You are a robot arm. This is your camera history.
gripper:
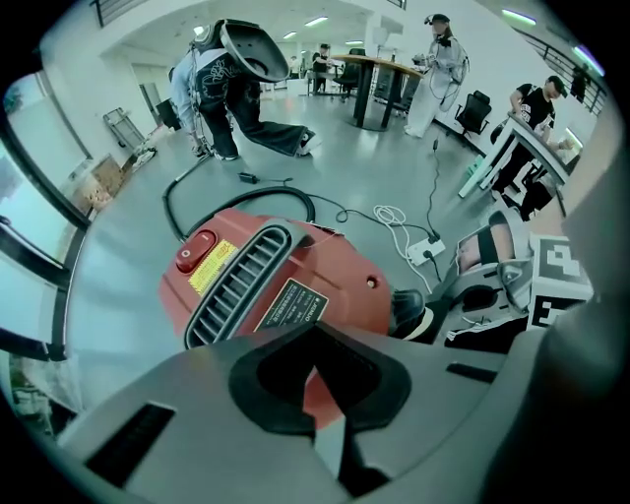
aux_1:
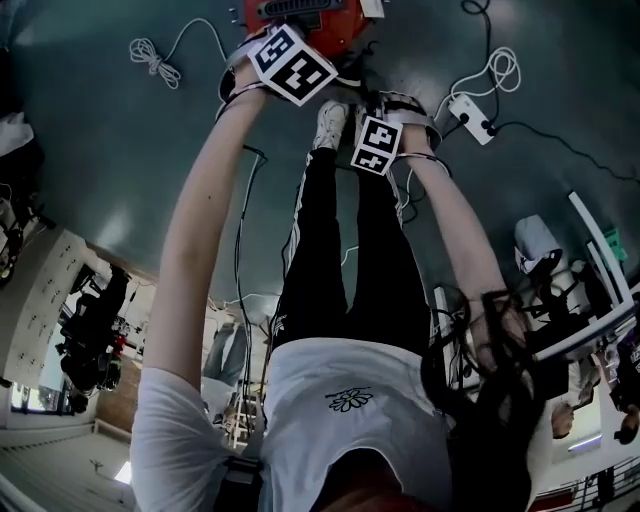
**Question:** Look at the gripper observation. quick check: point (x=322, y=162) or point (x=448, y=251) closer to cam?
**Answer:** point (x=448, y=251)

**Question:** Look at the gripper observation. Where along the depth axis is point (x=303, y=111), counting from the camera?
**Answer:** 1768 mm

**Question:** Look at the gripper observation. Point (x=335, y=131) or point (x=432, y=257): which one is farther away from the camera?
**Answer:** point (x=335, y=131)

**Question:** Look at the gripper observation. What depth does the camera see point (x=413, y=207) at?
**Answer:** 803 mm

